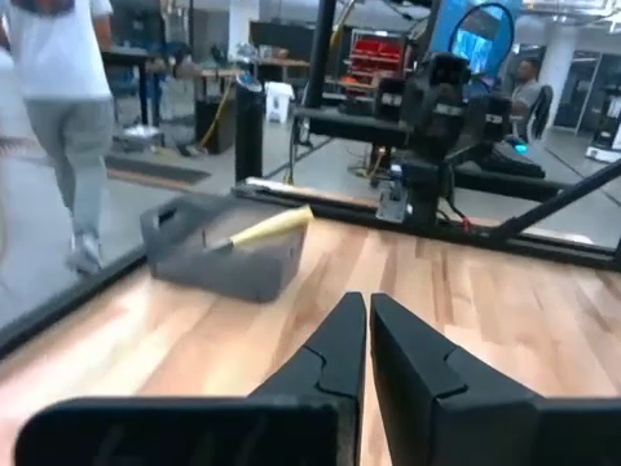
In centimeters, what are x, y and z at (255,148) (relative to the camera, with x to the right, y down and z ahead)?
(-27.9, -43.4, 216.9)

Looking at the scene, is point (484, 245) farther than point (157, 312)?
Yes

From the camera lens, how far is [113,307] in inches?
19.11

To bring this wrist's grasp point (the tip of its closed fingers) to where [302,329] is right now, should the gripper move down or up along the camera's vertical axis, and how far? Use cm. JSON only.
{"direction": "down", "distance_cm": 9.0}

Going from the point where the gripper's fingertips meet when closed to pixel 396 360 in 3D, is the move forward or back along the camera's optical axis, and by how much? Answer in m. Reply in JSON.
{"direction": "back", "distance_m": 0.032}

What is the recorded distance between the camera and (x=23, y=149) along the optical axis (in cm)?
413.9

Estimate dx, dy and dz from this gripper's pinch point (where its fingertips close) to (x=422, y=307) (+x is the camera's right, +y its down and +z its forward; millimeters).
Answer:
(132, 78, 436)

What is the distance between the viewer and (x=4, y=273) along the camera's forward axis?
84.64 inches

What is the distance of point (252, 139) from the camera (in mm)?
2140

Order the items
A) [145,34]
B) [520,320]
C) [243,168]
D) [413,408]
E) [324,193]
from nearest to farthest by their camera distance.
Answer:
[413,408] < [520,320] < [324,193] < [243,168] < [145,34]

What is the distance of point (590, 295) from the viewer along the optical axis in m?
0.614

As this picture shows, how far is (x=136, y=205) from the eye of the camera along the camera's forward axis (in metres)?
3.162

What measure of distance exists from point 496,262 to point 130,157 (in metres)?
4.209

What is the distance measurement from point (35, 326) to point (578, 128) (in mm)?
5467

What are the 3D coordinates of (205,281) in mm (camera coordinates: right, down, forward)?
(-131, 61, 529)

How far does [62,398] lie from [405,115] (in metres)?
0.502

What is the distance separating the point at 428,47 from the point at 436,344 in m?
0.982

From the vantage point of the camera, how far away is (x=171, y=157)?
4404mm

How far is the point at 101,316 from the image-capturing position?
0.468 m

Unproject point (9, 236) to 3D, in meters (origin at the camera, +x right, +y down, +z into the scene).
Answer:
(-1.763, 0.019, 2.520)

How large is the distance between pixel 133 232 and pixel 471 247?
245.6 cm

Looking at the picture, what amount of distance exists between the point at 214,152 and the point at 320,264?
4.319m

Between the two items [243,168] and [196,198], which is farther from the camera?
[243,168]

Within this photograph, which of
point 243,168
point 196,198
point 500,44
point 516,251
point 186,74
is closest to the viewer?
point 196,198

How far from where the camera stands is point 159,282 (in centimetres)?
54.4

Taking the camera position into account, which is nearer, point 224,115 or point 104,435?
point 104,435

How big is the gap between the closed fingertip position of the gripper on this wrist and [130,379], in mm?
350
